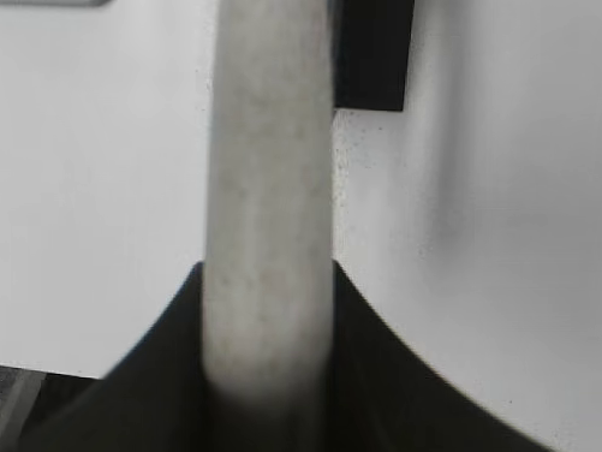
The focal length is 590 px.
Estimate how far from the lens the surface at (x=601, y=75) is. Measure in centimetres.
It's roughly 25.9 centimetres from the lens.

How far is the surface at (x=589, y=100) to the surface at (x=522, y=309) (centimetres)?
Looks like 10.3 centimetres.

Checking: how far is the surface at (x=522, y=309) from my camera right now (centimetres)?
Maybe 29.7 centimetres.

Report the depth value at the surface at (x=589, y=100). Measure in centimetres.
About 26.3 centimetres.

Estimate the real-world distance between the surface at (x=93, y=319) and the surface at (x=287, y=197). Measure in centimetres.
~26.5 centimetres

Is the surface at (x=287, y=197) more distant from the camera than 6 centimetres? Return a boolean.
True

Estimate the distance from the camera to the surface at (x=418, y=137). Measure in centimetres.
Approximately 27.6 centimetres.

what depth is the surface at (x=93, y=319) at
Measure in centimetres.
That's 32.3 centimetres.

